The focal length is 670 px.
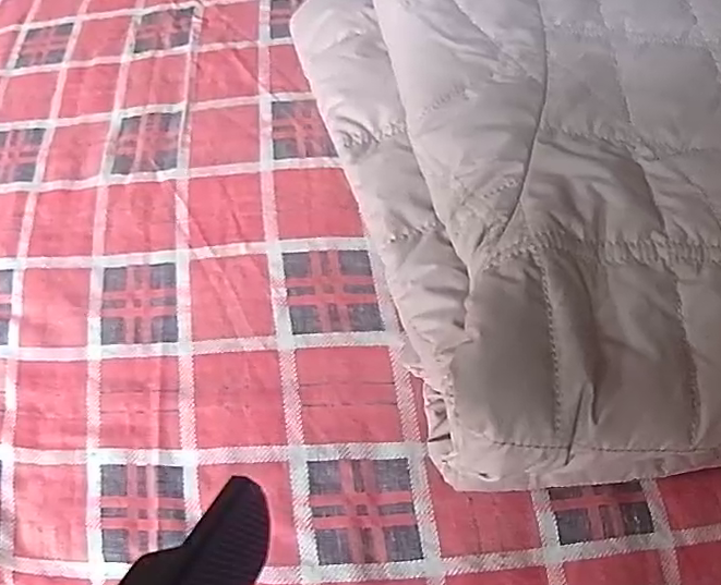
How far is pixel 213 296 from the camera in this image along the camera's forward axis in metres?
0.308

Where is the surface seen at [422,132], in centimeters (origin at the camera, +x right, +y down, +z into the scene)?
(2.3, -6.3, 25.9)

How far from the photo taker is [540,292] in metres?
0.219

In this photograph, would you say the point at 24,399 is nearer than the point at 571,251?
No

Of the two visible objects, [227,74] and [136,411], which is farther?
[227,74]

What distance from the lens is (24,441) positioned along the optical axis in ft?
0.914

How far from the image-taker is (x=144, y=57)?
397 mm

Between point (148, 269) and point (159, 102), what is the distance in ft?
0.377

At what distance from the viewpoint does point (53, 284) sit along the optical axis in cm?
31.8

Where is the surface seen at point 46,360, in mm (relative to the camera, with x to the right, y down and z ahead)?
(-154, 31, 298)

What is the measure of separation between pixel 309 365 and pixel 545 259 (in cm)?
11.6

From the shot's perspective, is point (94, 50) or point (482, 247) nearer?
point (482, 247)

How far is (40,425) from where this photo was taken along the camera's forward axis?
0.282 m

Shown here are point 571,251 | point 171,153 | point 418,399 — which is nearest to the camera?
point 571,251

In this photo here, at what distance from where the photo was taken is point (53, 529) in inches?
10.14

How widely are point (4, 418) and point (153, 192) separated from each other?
13.8cm

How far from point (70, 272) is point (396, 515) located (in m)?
0.200

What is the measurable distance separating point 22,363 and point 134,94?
0.571 feet

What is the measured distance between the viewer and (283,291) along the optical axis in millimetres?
307

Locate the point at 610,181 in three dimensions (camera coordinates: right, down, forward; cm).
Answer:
(9.3, -4.3, 23.8)

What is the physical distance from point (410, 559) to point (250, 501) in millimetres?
150

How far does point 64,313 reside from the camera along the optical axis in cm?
31.0

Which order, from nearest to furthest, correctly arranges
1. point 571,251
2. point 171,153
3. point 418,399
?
point 571,251
point 418,399
point 171,153
